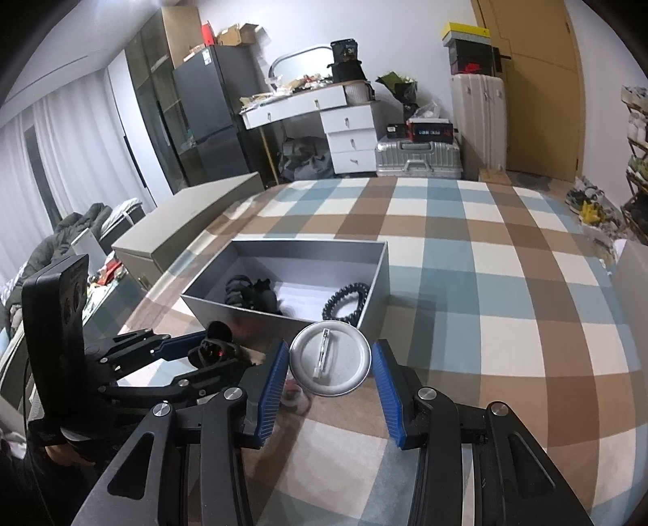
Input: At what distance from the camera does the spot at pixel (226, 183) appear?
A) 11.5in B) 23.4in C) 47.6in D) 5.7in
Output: B)
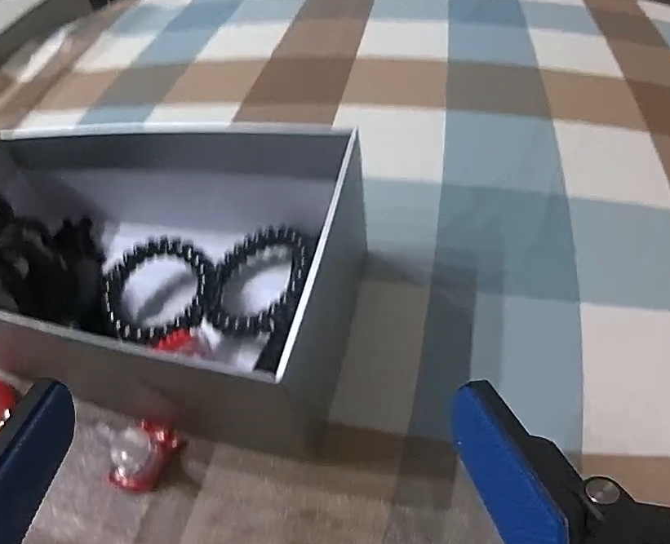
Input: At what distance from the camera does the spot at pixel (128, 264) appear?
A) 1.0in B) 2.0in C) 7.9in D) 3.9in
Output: C)
